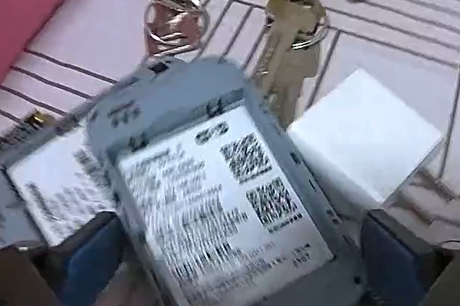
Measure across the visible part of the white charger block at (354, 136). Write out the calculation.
Physical size ≈ 3.9 cm
Endpoints: (318, 100), (402, 183)
Size in the image = √((402 - 318)² + (183 - 100)²) = 118 px
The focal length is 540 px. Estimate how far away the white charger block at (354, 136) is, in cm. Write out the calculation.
Distance from the camera = focal length · physical size / size in the image = 540 · 3.9 / 118 = 17.8 cm
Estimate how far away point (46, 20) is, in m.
0.242
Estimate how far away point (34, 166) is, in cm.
18.7
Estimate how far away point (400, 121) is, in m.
0.174
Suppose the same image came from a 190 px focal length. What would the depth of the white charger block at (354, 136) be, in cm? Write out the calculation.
Distance from the camera = focal length · physical size / size in the image = 190 · 3.9 / 118 = 6.3 cm
